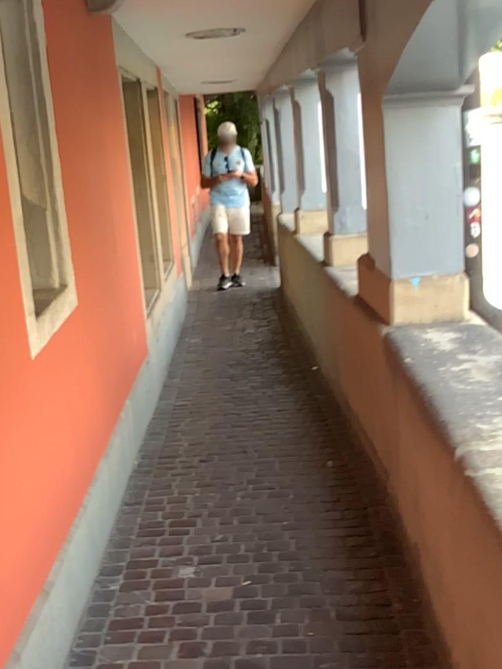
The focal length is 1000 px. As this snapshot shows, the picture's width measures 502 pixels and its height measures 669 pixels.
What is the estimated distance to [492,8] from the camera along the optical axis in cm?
266

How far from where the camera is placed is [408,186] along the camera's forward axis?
4010 mm

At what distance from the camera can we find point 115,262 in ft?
15.5

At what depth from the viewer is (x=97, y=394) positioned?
3.96 meters

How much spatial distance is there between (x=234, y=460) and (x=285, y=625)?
1.64 meters

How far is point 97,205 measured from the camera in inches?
170

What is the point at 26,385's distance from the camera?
9.06ft

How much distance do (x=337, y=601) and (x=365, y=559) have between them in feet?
1.13

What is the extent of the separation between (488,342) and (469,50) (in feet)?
3.13

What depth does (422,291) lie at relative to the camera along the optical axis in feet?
13.3

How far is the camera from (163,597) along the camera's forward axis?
10.6 feet

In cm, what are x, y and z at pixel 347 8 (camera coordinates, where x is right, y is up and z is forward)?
(41, 139, 444)

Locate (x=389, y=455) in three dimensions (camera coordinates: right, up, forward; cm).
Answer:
(53, -46, 380)

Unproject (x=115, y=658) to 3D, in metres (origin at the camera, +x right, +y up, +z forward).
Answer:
(-0.40, -0.95, 2.85)

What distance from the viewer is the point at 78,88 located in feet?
13.6
